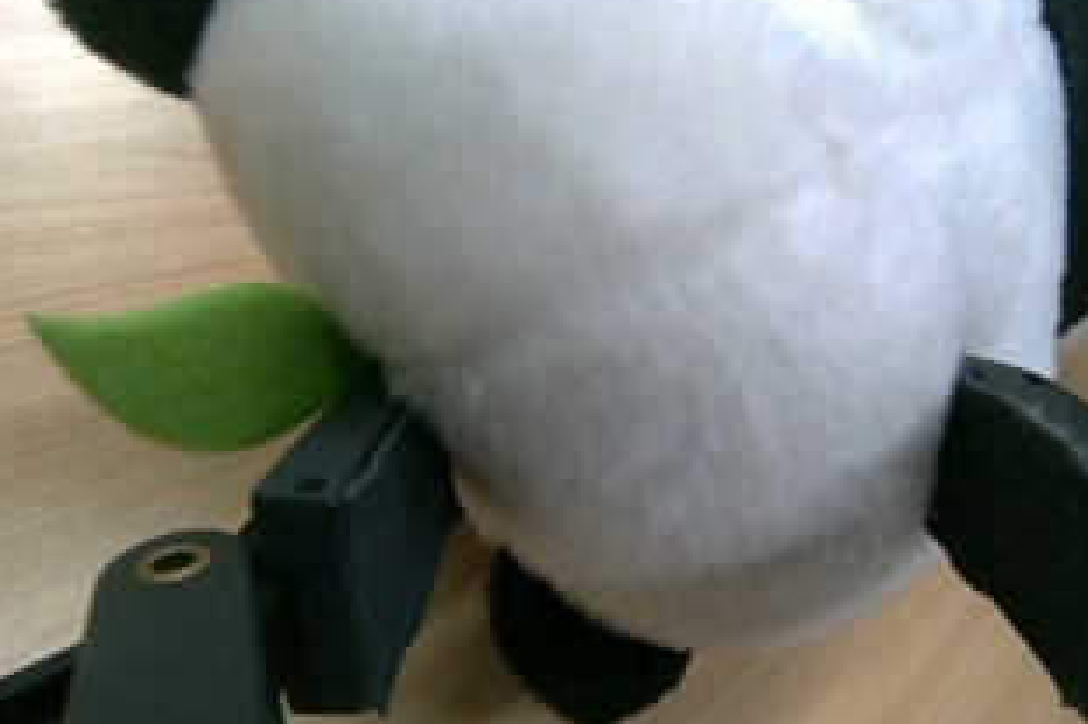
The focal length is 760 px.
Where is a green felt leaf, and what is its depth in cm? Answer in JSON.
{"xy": [211, 368], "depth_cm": 8.5}
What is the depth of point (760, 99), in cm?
8.4
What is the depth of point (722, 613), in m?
0.108
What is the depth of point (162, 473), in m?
0.133
